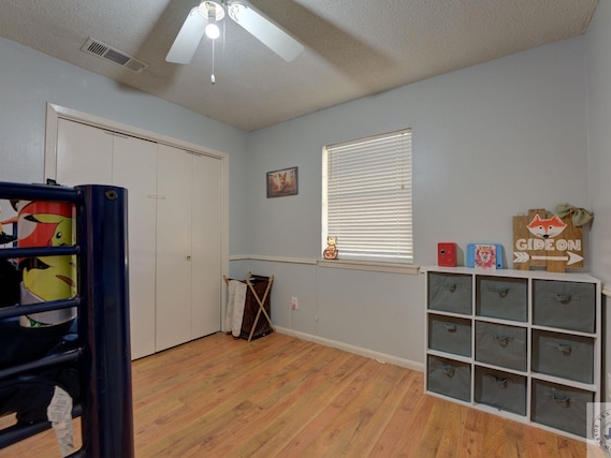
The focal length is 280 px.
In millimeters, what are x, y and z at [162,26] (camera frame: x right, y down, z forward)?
(-866, -1230, 1716)

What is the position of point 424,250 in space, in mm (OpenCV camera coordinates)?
(968, 174, 2307)

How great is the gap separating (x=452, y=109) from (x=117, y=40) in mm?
2407

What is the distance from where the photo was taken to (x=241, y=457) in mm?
1429

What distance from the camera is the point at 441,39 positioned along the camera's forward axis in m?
1.84

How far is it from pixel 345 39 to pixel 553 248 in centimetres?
189

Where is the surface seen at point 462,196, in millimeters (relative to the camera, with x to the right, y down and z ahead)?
(1186, -244, 2149)

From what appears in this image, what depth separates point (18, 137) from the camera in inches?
74.3

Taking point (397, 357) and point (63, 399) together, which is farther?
point (397, 357)

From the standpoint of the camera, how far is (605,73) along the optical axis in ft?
4.77

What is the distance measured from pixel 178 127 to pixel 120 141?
56 centimetres

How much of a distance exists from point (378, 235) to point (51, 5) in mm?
2663

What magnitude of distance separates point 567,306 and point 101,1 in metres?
3.05

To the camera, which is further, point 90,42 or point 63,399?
point 90,42

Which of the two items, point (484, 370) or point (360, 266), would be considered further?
point (360, 266)

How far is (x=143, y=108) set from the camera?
254 cm

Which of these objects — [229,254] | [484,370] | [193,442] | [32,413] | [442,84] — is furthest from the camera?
[229,254]

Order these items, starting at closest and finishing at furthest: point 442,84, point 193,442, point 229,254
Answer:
point 193,442, point 442,84, point 229,254

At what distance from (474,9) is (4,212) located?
3074 millimetres

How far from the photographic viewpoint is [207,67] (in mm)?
2147

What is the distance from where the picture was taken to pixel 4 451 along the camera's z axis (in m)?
1.48

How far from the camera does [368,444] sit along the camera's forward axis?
1.52 metres

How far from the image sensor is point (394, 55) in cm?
201
